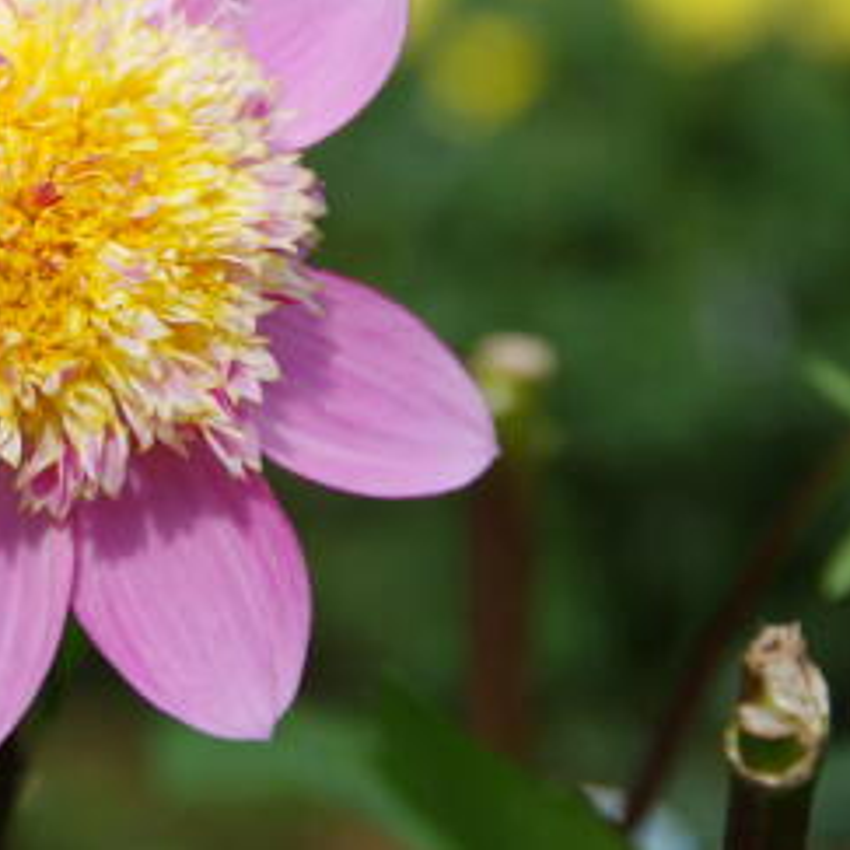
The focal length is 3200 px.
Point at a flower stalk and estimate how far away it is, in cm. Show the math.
Position in the image: (508, 540)
Edges: (498, 750), (515, 334)
Size in pixels = √((515 - 498)² + (750 - 334)²) = 416 px
Physical size ≈ 4.6 cm
Depth = focal length × physical size / size in pixels = 3200 × 4.6 / 416 = 35.4 cm
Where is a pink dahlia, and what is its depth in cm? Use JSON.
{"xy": [5, 253], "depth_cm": 29.8}
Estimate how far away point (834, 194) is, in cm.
84.1
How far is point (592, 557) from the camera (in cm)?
82.6
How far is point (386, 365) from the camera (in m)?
0.308
